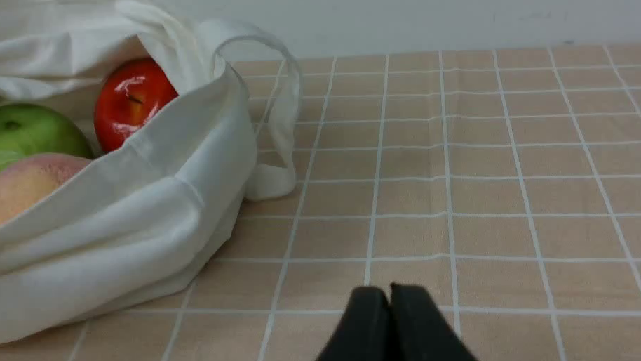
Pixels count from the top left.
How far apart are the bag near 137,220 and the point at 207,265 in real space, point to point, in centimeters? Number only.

7.7

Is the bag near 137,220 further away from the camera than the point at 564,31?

Nope.

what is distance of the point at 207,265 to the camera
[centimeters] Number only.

36.4

